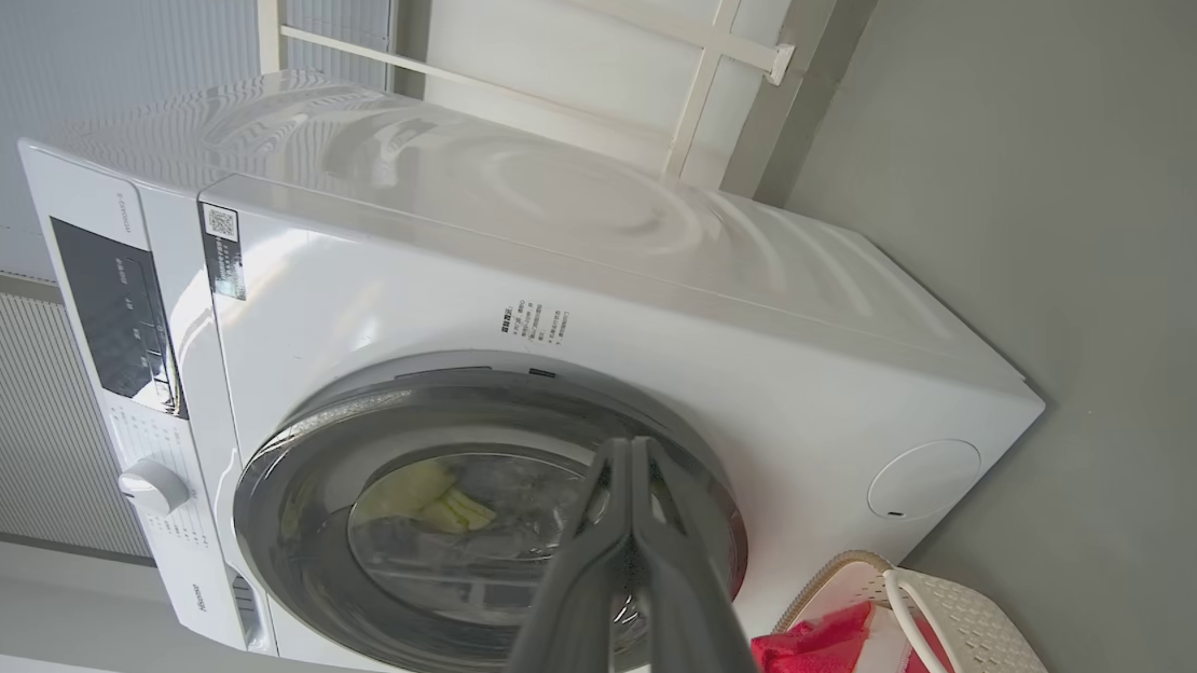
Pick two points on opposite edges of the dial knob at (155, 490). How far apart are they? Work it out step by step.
Actual size ≈ 4.7 cm
Endpoints: (131, 466), (173, 508)
Apparent size = √((173 − 131)² + (508 − 466)²) = 59 px
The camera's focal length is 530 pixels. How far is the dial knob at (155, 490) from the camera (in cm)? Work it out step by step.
Distance from the camera = focal length × actual size / apparent size = 530 × 4.7 / 59 = 42.2 cm
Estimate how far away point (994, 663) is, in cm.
35.0
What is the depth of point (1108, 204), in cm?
43.5
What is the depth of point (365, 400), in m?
0.350
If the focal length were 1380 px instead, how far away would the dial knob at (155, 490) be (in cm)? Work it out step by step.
Distance from the camera = focal length × actual size / apparent size = 1380 × 4.7 / 59 = 109.9 cm
